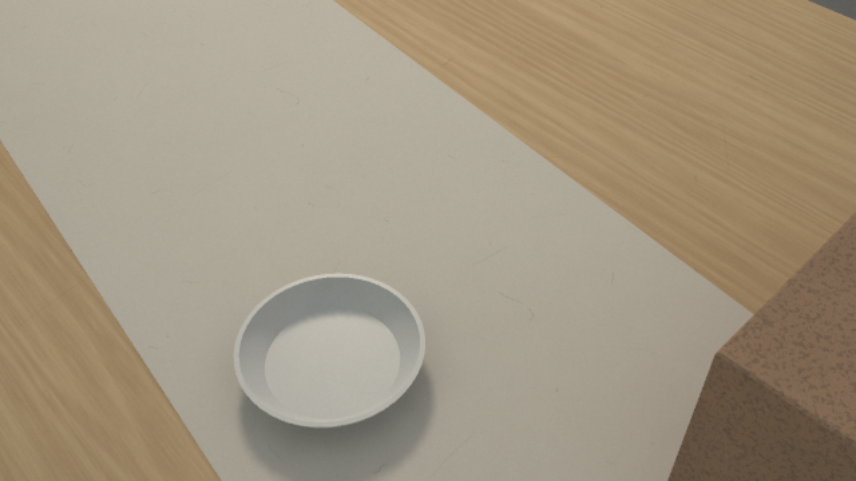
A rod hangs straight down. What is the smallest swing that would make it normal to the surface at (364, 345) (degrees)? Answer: 0 degrees
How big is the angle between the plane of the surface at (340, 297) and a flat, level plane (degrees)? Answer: 48 degrees
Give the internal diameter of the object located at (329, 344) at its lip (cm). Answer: 7.5 centimetres
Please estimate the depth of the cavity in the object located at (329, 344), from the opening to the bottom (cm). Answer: 1.1 centimetres
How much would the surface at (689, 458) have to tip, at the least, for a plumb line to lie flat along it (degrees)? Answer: 0 degrees
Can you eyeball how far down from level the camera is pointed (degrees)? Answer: 46 degrees
